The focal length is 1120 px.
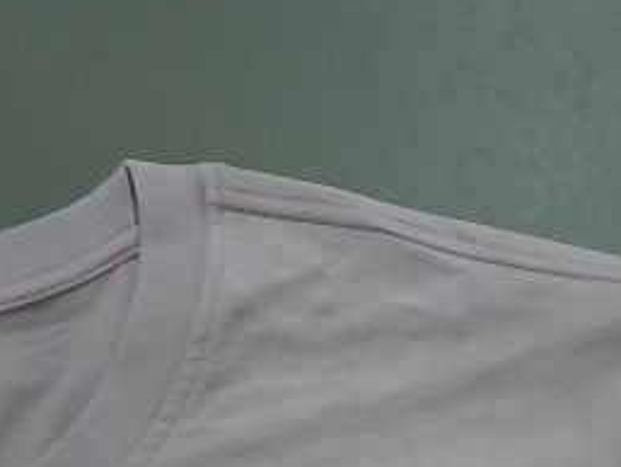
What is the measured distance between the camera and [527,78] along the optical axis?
1.005ft

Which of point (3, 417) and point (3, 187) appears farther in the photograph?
point (3, 187)

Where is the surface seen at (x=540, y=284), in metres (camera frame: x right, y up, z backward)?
(0.056, -0.012, -0.271)

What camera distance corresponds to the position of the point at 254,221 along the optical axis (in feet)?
0.950

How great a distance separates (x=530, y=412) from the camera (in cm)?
25.3

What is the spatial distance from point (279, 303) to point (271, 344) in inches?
0.45

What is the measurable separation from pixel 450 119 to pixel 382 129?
18mm

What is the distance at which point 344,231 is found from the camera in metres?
0.285

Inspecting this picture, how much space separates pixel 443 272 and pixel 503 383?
34mm

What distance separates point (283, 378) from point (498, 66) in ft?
0.355

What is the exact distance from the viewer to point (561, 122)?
11.70 inches

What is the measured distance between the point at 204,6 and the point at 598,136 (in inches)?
4.66

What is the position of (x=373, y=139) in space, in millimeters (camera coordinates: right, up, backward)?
(17, 25, -300)

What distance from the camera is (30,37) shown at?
0.330 metres

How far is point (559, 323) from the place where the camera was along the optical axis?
0.869ft

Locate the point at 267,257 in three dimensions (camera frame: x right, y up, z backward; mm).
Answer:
(-11, -6, -283)

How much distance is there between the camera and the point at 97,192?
11.80 inches

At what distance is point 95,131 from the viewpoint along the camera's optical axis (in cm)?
31.0

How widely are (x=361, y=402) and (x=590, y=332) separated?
5.8cm
